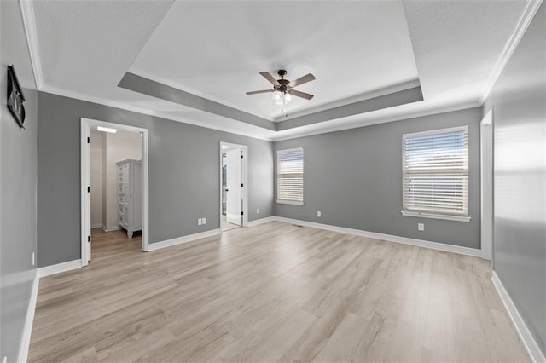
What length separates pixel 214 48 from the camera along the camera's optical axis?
2.50 m

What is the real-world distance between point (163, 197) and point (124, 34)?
2819 millimetres

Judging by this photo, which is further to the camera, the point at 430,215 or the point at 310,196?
the point at 310,196

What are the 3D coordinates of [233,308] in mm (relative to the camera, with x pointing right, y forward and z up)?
(-391, 2131, -1257)

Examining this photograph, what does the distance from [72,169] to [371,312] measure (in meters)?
4.17

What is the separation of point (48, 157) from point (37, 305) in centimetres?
184

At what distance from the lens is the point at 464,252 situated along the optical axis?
143 inches

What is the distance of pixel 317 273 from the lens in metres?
2.92

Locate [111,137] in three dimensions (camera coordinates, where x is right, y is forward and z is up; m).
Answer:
(-4.01, 5.36, 1.09)

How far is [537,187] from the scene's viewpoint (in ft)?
5.06

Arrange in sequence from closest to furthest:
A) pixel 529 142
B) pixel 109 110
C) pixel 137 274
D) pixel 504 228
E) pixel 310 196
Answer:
pixel 529 142 → pixel 504 228 → pixel 137 274 → pixel 109 110 → pixel 310 196

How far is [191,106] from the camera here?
12.1 ft

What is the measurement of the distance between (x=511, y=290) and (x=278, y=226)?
13.9 ft

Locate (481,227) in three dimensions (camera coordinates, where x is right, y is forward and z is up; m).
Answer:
(3.32, 3.44, -0.74)

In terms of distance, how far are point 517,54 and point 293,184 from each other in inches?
185

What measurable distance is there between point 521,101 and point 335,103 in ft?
9.20

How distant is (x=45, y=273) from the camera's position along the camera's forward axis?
112 inches

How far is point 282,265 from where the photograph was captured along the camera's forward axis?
3.19m

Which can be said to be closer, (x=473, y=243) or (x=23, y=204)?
(x=23, y=204)

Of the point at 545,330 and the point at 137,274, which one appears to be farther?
the point at 137,274

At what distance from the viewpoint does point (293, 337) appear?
5.75 ft

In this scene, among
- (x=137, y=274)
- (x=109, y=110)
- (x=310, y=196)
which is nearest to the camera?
(x=137, y=274)

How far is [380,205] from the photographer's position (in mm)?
4516
